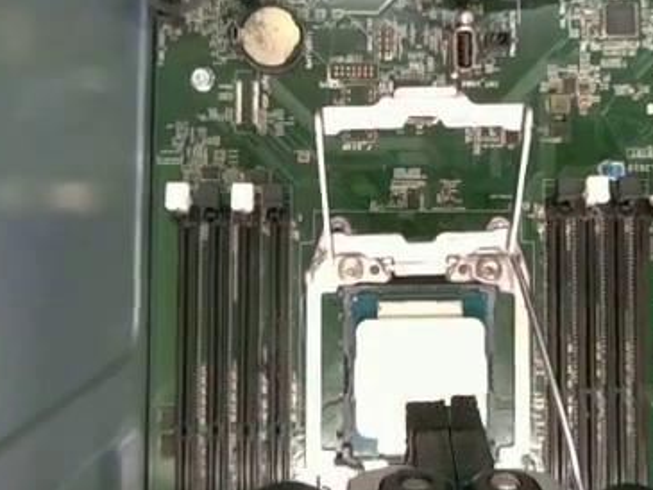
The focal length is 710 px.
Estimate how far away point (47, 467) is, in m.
0.17
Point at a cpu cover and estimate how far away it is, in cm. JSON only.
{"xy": [423, 117], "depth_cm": 24.6}
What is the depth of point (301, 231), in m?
0.24
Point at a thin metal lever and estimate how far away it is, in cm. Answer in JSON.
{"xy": [550, 380], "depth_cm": 23.9}
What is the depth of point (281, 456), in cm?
23.5
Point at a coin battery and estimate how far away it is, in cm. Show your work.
Position in the image: (269, 34)
Endpoints: (249, 14), (294, 60)
Size in pixels = √((294 - 249)² + (60 - 14)²) = 64 px
True size ≈ 2.2 cm
Depth = focal length · true size / size in pixels = 710 · 2.2 / 64 = 24.4 cm
